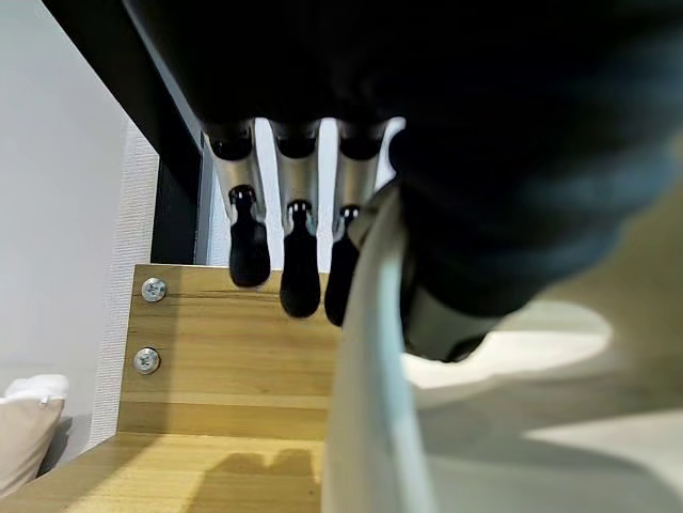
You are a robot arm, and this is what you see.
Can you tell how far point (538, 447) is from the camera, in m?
Roughly 0.112 metres from the viewpoint.
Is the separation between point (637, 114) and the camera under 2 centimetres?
Nope.
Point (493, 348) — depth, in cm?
It's roughly 16.0 centimetres from the lens.
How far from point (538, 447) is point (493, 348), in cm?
5.3 centimetres
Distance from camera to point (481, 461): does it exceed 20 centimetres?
Nope.
